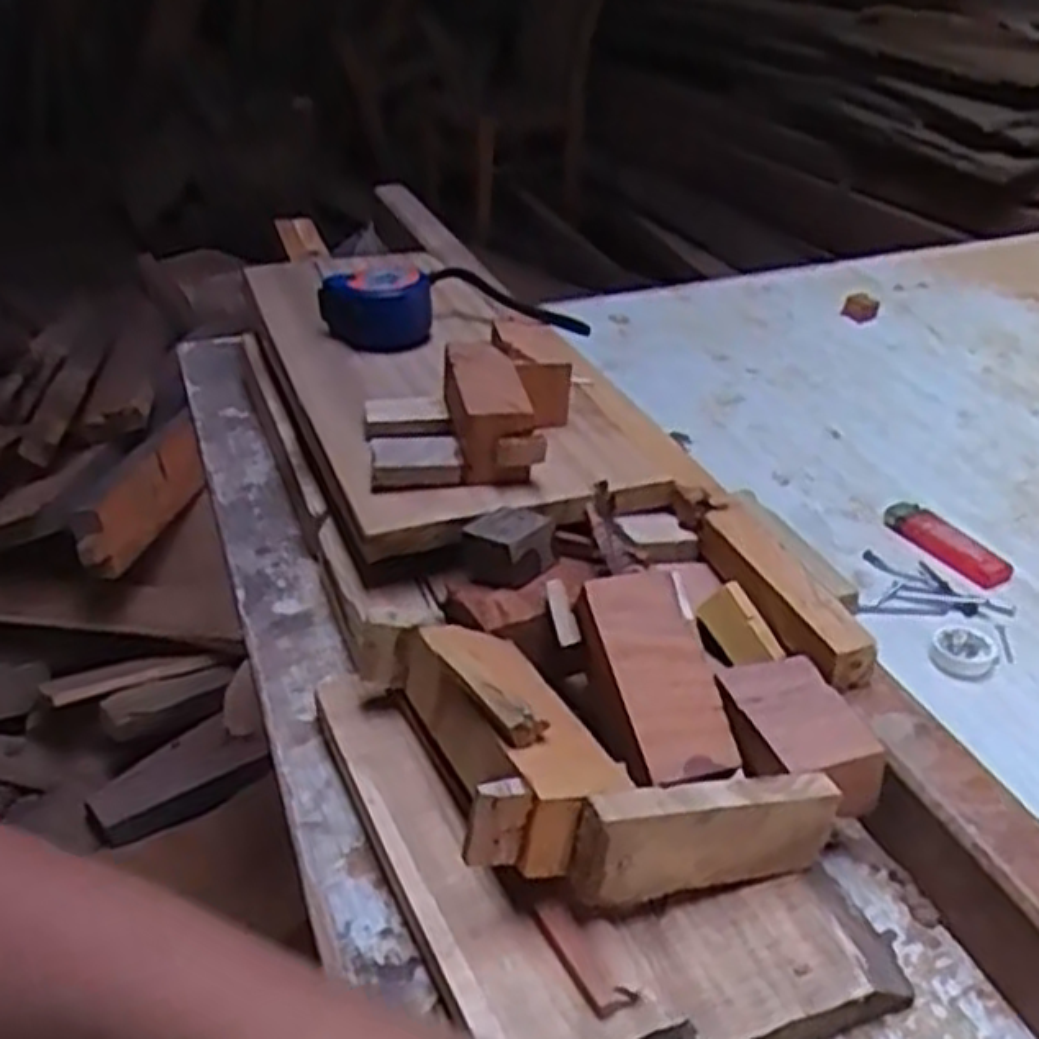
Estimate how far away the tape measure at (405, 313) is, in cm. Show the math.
Endpoints: (336, 339), (577, 318)
True span ≈ 17.0 cm
Apparent span = √((577 - 336)² + (339 - 318)²) = 242 px
Focal length ≈ 1080 px
Distance = focal length × true span / apparent span = 1080 × 17.0 / 242 = 75.9 cm
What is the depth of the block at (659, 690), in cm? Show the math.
Endpoints: (614, 575), (681, 782)
True span ≈ 8.9 cm
Apparent span = √((681 - 614)² + (782 - 575)²) = 218 px
Distance = focal length × true span / apparent span = 1080 × 8.9 / 218 = 44.1 cm
